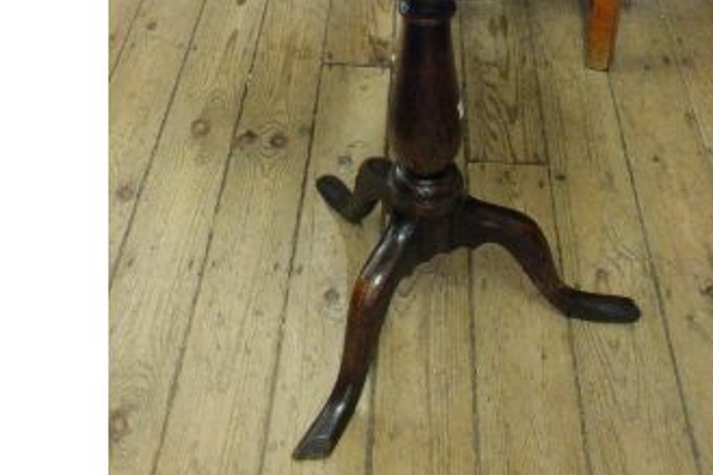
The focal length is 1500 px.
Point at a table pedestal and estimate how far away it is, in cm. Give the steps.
Position in the image: (425, 213)
Edges: (330, 452), (451, 5)
Size in the image = sqrt((451 - 330)^2 + (452 - 5)^2) = 463 px
Real size ≈ 58.8 cm
Depth = focal length * real size / size in the image = 1500 * 58.8 / 463 = 190.5 cm
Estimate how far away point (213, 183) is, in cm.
224.6
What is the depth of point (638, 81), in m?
2.50
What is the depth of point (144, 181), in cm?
224.1
